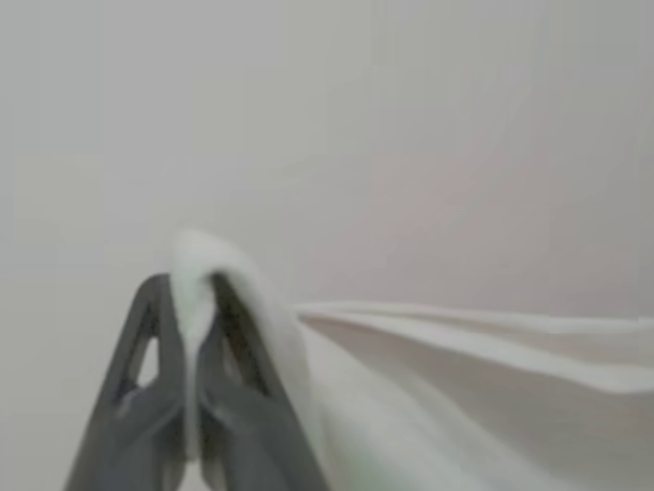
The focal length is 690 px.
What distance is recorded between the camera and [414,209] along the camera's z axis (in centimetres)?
38.1

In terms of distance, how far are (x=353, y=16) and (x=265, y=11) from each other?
0.045m

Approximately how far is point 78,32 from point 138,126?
5.3 centimetres

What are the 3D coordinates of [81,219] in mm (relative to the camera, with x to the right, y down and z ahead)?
(-119, -13, 318)

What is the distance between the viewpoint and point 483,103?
37.2 cm

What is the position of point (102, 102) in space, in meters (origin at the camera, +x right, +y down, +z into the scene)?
(-0.107, -0.069, 0.311)

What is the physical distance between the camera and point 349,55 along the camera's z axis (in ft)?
1.136

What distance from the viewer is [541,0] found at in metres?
0.369

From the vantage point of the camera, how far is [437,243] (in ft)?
1.288

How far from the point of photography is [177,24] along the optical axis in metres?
0.317

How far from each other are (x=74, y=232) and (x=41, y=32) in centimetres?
9.7

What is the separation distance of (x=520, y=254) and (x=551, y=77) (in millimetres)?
95

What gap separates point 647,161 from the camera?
393 millimetres

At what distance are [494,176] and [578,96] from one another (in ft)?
0.193

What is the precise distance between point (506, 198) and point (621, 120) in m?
0.070

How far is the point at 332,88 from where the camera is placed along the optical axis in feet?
1.139

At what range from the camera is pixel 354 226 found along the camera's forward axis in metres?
0.373

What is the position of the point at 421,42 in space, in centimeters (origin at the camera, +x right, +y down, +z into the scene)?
(4.8, -10.5, 35.7)
